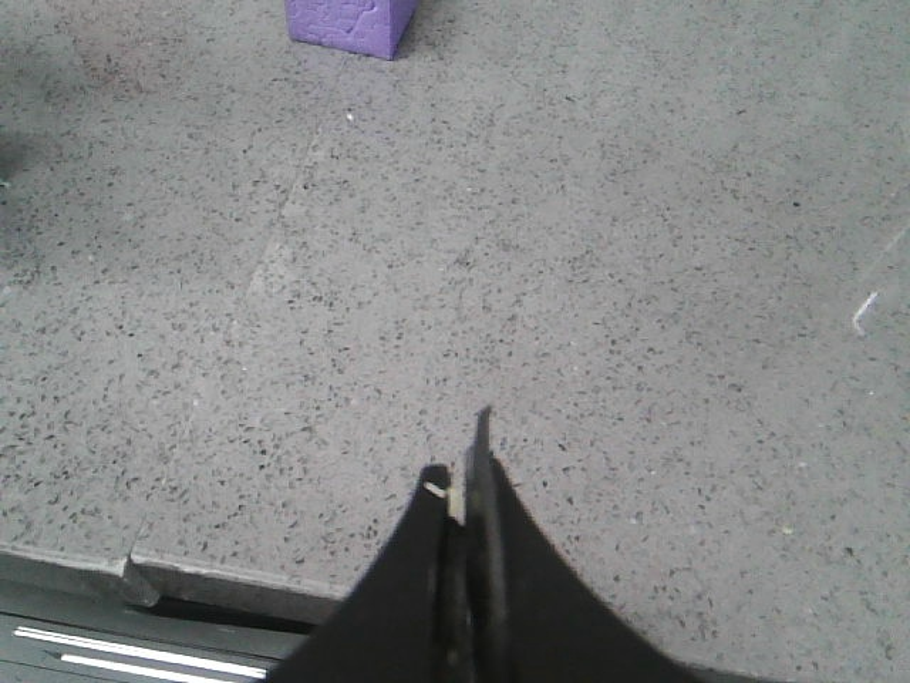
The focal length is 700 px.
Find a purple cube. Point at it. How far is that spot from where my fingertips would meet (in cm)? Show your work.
Where the fingertips would meet: at (468, 517), depth: about 11.7 cm
Purple cube: at (367, 27), depth: about 37.8 cm
Forward = object depth - fingertip depth = 37.8 - 11.7 = 26.1 cm
Right of the fingertips: about -4.7 cm
Down from the fingertips: about -19.1 cm
Total distance = sqrt(forward^2 + right^2 + down^2) = sqrt(26.1^2 + (-4.7)^2 + (-19.1)^2) = 32.7 cm
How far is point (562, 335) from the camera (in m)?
0.286
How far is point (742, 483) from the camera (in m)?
0.252
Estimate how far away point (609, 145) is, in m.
0.360
